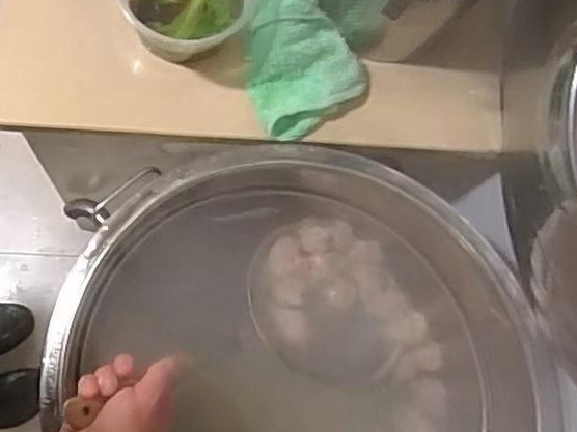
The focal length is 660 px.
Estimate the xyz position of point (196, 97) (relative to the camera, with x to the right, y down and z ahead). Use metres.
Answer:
(-0.092, -0.120, 0.658)

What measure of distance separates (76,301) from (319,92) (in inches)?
12.10

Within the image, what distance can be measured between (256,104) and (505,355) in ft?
1.231

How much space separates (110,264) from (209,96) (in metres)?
0.197

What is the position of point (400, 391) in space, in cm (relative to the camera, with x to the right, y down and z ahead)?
(11.0, 18.2, 75.9)

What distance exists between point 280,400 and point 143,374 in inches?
8.53

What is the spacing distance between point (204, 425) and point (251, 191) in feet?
0.839

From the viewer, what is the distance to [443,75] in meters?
0.717

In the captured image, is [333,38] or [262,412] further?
[262,412]

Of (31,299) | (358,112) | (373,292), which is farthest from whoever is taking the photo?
(31,299)

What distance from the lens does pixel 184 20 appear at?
63.0 centimetres

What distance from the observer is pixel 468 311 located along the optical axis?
0.780 meters

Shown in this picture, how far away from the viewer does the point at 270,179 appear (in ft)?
2.312

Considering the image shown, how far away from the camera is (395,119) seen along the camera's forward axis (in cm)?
70.1

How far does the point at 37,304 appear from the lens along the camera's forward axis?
1.287 metres

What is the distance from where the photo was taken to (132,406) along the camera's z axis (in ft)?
1.748

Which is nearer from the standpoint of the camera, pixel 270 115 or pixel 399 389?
pixel 270 115

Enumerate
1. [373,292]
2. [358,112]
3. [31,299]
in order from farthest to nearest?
[31,299] > [373,292] > [358,112]

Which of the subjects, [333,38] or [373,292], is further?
[373,292]

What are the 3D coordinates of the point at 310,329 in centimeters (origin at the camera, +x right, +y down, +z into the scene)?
(1.9, 11.9, 73.1)

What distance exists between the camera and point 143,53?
0.660 m

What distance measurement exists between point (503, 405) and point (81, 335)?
0.449 m

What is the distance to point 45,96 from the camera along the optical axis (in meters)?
0.623
